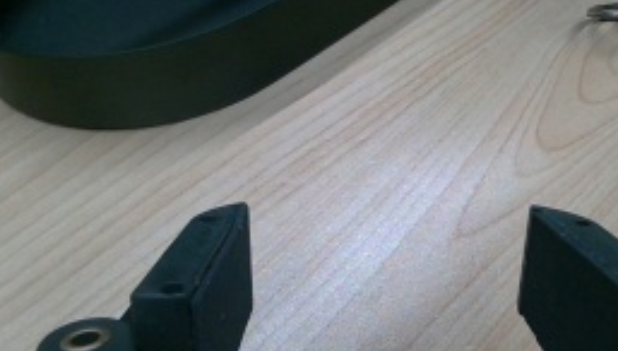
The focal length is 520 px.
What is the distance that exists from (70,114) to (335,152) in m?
0.09

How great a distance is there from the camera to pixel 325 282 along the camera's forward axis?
141mm

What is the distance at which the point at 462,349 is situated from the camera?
0.12 meters

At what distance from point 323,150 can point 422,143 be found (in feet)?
0.11

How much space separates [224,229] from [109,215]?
88 mm

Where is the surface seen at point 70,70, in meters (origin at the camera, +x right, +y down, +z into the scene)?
(-0.074, -0.032, 0.169)

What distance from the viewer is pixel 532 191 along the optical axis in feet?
0.51

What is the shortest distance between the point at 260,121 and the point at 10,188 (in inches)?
3.31

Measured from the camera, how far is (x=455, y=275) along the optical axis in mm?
138

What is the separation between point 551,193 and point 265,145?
92 mm

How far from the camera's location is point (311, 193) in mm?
162

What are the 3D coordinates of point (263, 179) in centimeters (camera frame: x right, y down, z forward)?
(-1.4, 0.1, 16.8)

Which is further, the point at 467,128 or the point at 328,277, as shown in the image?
the point at 467,128

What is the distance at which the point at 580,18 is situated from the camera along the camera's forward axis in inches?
8.26

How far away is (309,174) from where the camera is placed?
0.548 feet

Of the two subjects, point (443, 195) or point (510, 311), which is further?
point (443, 195)

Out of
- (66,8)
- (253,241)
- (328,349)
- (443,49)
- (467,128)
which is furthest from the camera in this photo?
(66,8)

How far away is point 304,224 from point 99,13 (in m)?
0.15

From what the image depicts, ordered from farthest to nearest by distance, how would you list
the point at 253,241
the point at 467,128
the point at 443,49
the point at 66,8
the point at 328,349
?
1. the point at 66,8
2. the point at 443,49
3. the point at 467,128
4. the point at 253,241
5. the point at 328,349

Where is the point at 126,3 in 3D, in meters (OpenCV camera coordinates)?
(-0.080, -0.075, 0.239)

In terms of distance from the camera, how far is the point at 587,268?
7.4cm

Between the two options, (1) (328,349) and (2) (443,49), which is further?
(2) (443,49)

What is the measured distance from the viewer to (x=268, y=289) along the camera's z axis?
0.14m
